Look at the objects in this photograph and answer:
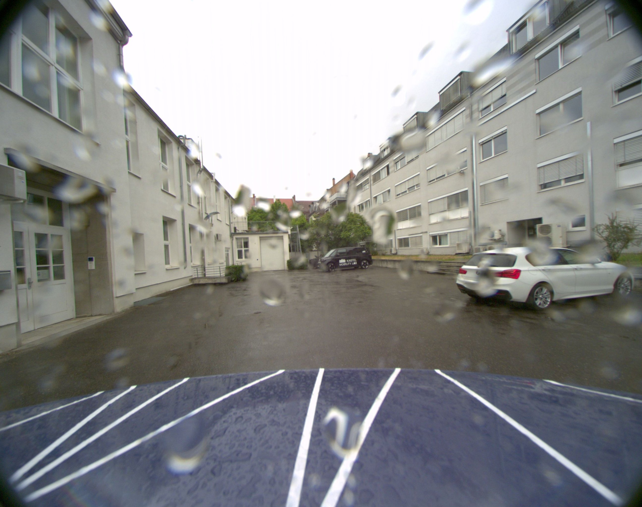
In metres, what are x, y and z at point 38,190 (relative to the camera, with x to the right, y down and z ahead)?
(-6.21, -1.44, 4.93)

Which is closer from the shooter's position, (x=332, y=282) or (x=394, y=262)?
(x=332, y=282)

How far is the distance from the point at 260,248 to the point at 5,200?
19.7 m

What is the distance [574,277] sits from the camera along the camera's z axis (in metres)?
5.17

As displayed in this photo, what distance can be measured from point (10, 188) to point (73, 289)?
11.1 ft

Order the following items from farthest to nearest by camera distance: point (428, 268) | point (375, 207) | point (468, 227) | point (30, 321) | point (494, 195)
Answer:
point (375, 207), point (468, 227), point (494, 195), point (428, 268), point (30, 321)

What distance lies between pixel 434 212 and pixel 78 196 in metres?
22.5

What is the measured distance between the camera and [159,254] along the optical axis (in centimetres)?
975

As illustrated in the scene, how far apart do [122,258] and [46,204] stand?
1.98 metres

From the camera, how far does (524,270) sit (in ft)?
16.7

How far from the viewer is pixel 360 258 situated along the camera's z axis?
742 inches

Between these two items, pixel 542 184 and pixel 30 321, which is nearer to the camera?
pixel 30 321

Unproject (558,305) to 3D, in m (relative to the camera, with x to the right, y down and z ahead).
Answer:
(5.37, 1.12, 5.13)

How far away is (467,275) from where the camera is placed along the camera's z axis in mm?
5881

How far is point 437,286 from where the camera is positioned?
31.1 ft

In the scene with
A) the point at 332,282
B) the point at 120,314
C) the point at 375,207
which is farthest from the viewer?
the point at 375,207

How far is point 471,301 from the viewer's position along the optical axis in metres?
5.35

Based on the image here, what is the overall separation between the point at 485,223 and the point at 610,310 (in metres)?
12.3

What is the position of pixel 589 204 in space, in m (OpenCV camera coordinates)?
(12.99, -2.49, 10.96)

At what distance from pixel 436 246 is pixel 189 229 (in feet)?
65.4

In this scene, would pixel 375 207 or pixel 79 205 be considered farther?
pixel 375 207

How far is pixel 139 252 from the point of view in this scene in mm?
8575

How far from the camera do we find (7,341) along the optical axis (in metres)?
3.91
